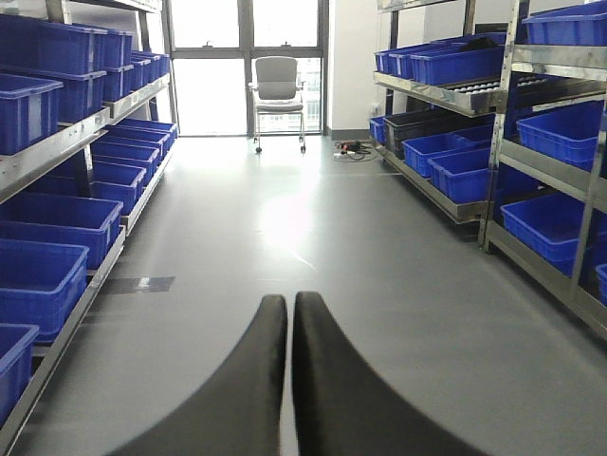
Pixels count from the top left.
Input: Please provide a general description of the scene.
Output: The photo shows a room with a wide, smooth grey floor between two rows of metal shelving that hold many blue bins. At the far end, a grey office chair stands in front of bright windows. A dark gripper is visible at the bottom of the view.
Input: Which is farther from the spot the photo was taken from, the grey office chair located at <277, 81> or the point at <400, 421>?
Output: grey office chair located at <277, 81>
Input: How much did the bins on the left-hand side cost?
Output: The photo does not show their price.
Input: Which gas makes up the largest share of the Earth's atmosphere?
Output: Nitrogen.
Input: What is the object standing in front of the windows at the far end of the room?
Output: A grey office chair.
